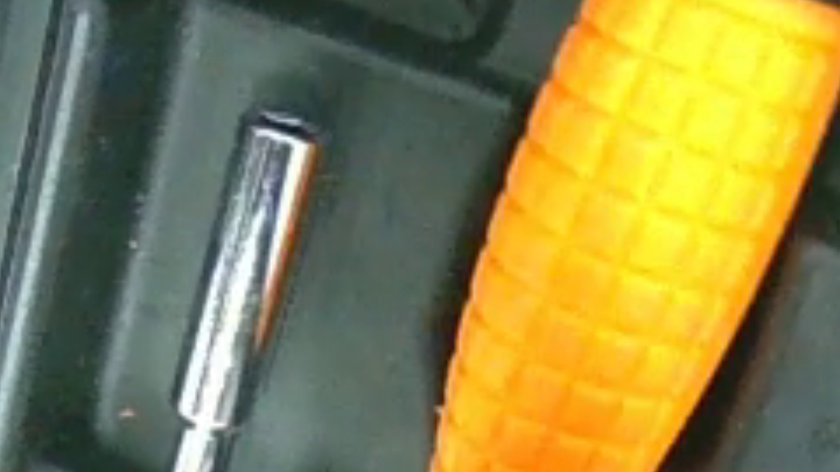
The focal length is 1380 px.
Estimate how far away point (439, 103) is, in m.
0.14
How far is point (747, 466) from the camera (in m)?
0.13
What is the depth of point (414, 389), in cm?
15.2
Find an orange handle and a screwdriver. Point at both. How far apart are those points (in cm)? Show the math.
Orange handle: at (680, 110), depth ~ 11.6 cm
Screwdriver: at (253, 239), depth ~ 14.2 cm
Gap across the image ~ 4.1 cm
Depth gap = 14.2 - 11.6 = 2.6 cm
Straight-line distance = sqrt(gap across the image**2 + depth gap**2) = sqrt(4.1**2 + 2.6**2) = 4.9 cm
